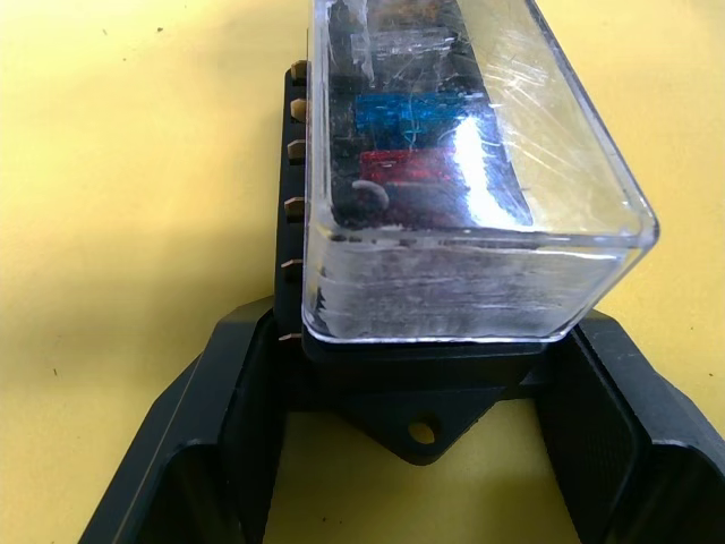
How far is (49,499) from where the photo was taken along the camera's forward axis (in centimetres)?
7.7

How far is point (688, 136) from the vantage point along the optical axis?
0.126 m

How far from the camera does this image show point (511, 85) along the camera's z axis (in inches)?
2.96

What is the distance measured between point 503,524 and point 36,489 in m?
0.083

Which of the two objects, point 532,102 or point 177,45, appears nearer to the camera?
point 532,102

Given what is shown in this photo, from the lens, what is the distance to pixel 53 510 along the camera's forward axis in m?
0.076

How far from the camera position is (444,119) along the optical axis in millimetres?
69

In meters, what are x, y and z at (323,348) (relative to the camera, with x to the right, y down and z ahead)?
(-0.006, 0.012, 0.068)

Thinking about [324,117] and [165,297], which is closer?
[324,117]

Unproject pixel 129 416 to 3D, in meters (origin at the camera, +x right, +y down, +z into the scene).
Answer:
(-0.045, 0.028, 0.085)

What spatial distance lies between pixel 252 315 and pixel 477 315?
3.7 cm

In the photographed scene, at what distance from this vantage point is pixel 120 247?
0.357 ft

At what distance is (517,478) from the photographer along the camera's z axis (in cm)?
8.1

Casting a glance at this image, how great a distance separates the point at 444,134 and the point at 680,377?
2.69 inches

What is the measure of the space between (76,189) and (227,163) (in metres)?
0.041

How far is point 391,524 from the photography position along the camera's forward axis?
76mm

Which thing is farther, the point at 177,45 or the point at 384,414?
the point at 177,45
